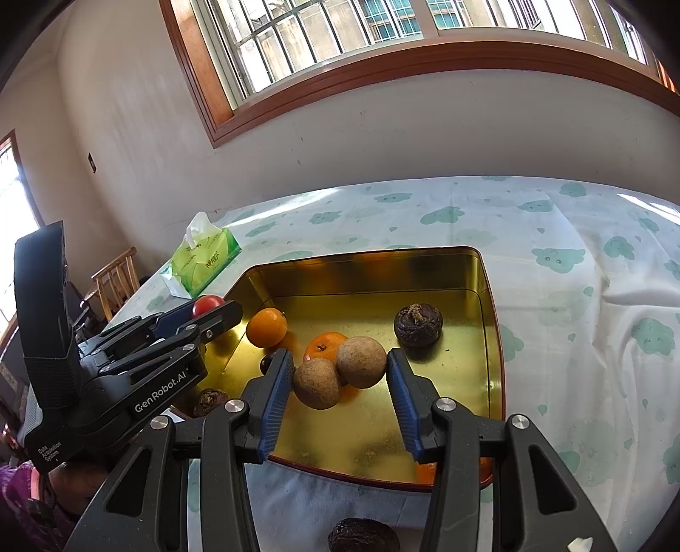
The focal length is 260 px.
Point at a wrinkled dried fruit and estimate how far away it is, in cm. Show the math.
Pixel: (419, 322)
Edges: (418, 303), (418, 346)
Apparent size = 346 - 303 = 43 px
Real size ≈ 3.2 cm
Distance from the camera = focal length × real size / apparent size = 260 × 3.2 / 43 = 19.3 cm
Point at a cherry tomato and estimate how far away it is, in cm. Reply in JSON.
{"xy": [204, 303], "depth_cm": 17.5}
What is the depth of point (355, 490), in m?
0.13
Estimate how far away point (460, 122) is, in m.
0.43
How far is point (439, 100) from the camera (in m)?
0.42
